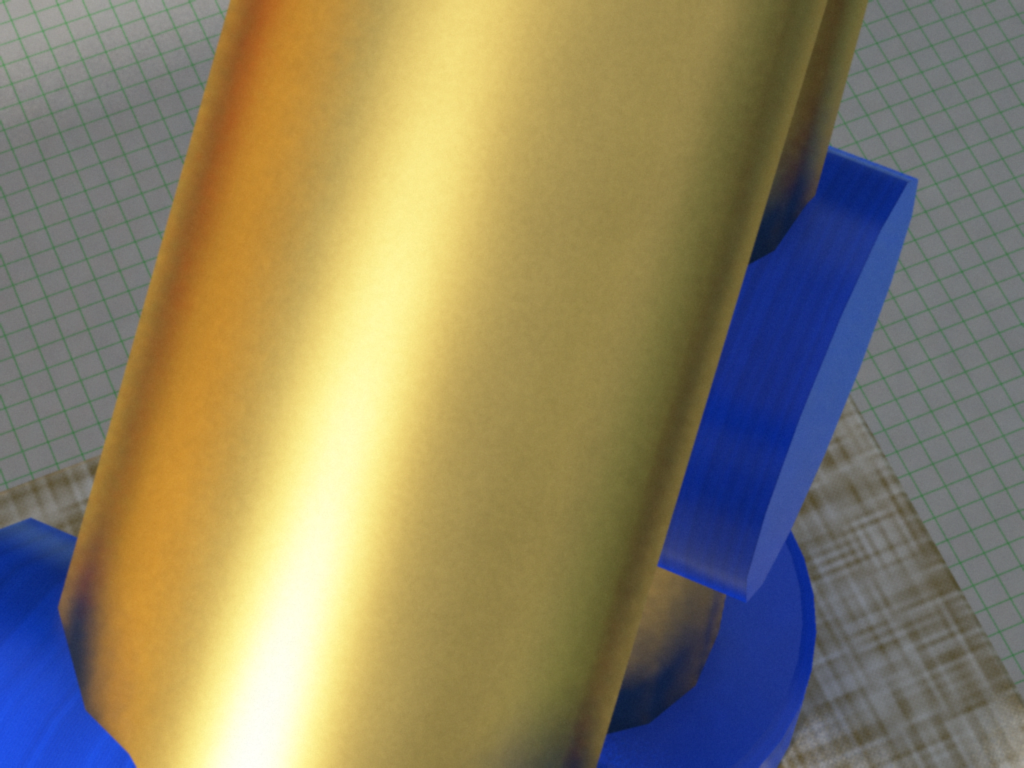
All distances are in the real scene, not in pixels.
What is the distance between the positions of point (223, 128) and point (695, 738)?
0.39 m

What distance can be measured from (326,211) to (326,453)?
0.090 ft

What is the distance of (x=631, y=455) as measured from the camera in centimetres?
32.2

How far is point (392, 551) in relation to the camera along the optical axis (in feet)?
1.02

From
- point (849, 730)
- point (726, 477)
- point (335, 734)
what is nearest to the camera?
point (335, 734)

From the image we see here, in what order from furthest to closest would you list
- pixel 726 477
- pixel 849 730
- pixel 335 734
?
pixel 849 730, pixel 726 477, pixel 335 734

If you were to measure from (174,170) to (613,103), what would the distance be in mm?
1625

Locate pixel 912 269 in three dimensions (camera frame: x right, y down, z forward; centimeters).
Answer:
(27.7, -7.9, 187.8)

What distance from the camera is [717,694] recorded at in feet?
2.26

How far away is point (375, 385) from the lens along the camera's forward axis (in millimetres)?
309

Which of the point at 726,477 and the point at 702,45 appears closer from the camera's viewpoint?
the point at 702,45

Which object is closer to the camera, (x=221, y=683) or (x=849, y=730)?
(x=221, y=683)

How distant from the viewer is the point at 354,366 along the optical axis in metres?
0.31

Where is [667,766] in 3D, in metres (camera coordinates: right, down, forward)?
(0.039, 0.096, 0.680)

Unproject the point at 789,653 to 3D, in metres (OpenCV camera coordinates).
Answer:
(0.071, 0.069, 0.695)

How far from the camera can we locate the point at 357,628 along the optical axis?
0.31m

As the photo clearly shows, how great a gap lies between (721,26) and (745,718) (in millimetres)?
395

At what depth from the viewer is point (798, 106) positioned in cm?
48.7

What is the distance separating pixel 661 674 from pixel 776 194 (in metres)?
0.19

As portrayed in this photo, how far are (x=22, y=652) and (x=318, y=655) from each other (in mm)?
41

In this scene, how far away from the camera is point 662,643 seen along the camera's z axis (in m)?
0.64

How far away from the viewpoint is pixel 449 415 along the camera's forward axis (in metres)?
0.31
